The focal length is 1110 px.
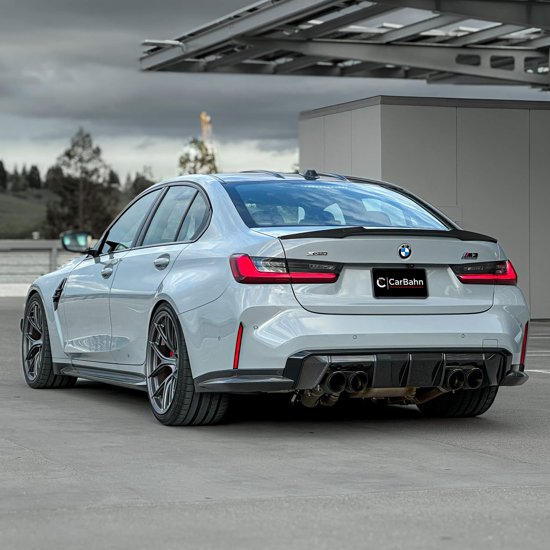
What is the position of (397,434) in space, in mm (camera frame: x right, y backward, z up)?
(723, -6598, -943)

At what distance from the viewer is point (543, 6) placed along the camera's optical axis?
68.4 feet

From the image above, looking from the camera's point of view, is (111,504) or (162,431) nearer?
(111,504)

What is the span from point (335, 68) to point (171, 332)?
74.1ft

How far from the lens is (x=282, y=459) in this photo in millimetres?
5684

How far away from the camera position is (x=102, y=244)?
838 cm

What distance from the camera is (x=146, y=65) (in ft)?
84.1

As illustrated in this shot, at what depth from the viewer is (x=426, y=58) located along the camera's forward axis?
2558 centimetres

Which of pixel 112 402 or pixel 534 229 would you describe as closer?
pixel 112 402

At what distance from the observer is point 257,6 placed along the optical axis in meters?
21.0

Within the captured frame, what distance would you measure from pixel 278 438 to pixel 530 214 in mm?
14359

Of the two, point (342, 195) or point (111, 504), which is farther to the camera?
point (342, 195)

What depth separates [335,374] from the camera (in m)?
6.18

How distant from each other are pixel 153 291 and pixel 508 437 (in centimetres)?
235

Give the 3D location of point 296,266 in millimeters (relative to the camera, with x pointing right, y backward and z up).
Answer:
(117, -6176, 50)

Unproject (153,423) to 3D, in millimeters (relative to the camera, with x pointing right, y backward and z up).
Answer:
(-759, -6973, -932)

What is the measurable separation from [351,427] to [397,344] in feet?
2.82

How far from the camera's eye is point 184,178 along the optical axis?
753 cm

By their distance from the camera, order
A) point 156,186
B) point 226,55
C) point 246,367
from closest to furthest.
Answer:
point 246,367
point 156,186
point 226,55

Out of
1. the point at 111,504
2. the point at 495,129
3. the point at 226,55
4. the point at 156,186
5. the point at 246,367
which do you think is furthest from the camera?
the point at 226,55

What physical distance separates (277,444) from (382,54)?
64.6 ft

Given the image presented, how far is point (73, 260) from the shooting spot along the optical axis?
8984 millimetres

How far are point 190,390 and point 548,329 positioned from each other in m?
11.9
